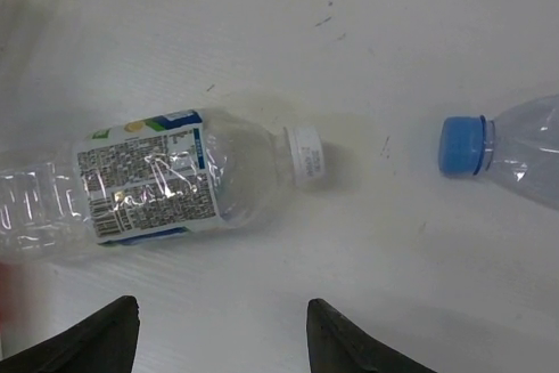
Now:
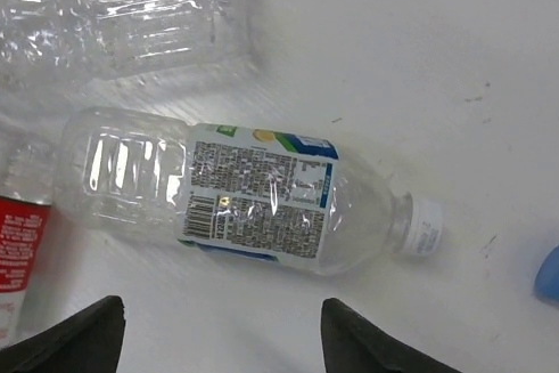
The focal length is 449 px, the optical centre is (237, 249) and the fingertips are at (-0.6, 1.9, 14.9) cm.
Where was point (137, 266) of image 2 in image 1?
[88, 282]
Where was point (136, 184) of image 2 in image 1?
[42, 210]
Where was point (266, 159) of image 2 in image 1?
[141, 145]
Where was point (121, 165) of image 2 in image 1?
[24, 199]
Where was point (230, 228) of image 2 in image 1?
[133, 216]
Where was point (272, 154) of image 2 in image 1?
[144, 139]
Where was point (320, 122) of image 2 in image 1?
[197, 94]
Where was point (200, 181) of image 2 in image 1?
[93, 187]
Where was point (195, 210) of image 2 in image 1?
[97, 213]
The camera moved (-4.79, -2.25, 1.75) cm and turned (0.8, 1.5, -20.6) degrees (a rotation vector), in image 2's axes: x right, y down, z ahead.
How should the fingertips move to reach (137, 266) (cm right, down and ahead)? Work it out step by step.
Match in image 1: (88, 282)
Lens distortion: small
With the camera's turn undone = (88, 282) rotated by (-0.8, -1.5, 20.6) degrees = (72, 231)
Disparity in x = 72 - 137 = -65 px
Pixels from centre = 72 - 237 = -165 px
Depth = (focal length * move right - pixels from centre * move ahead) / disparity = (449 * (-4.79) - (-165) * 1.75) / (-65) = (-2150.71 - (-288.75)) / (-65) = -1861.96 / (-65) = 28.6 cm
Right of the camera = (x - centre x) * depth / focal length = (137 - 237) * 28.6 / 449 = -6.4 cm
Down from the camera = (y - centre y) * depth / focal length = (266 - 249) * 28.6 / 449 = 1.1 cm
From the fingertips = (right, down, depth) - fingertips = (-6.4, 1.1, 28.6) - (-0.6, 1.9, 14.9) = (-5.8, -0.8, 13.7) cm
If I closed now, would that point be between the fingertips? no
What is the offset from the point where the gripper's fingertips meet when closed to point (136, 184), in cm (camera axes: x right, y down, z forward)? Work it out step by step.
Match in image 1: (42, 210)
Lens distortion: small
With the camera's turn undone = (42, 210) rotated by (-0.8, -1.5, 20.6) degrees = (54, 147)
Disparity in x = 54 - 136 = -82 px
Pixels from centre = 54 - 237 = -183 px
Depth = (focal length * move right - pixels from centre * move ahead) / disparity = (449 * (-4.79) - (-183) * 1.75) / (-82) = (-2150.71 - (-320.25)) / (-82) = -1830.46 / (-82) = 22.3 cm
Right of the camera = (x - centre x) * depth / focal length = (136 - 237) * 22.3 / 449 = -5.0 cm
Down from the camera = (y - centre y) * depth / focal length = (184 - 249) * 22.3 / 449 = -3.2 cm
From the fingertips = (right, down, depth) - fingertips = (-5.0, -3.2, 22.3) - (-0.6, 1.9, 14.9) = (-4.4, -5.1, 7.4) cm
If I closed now, would that point be between the fingertips? no
